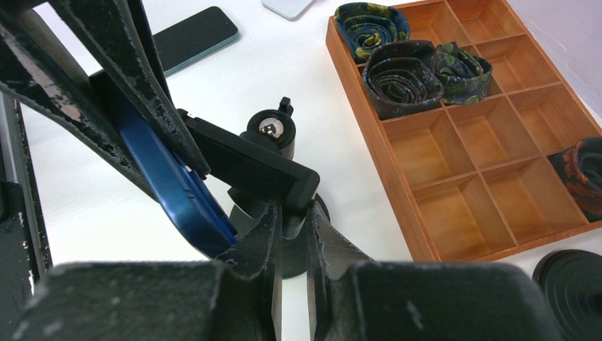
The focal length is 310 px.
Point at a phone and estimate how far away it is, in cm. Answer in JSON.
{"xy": [189, 40], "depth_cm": 43.4}
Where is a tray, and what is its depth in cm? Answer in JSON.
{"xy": [483, 205], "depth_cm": 33.6}
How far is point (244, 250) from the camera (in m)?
0.086
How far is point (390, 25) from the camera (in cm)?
40.5
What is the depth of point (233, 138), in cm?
14.5
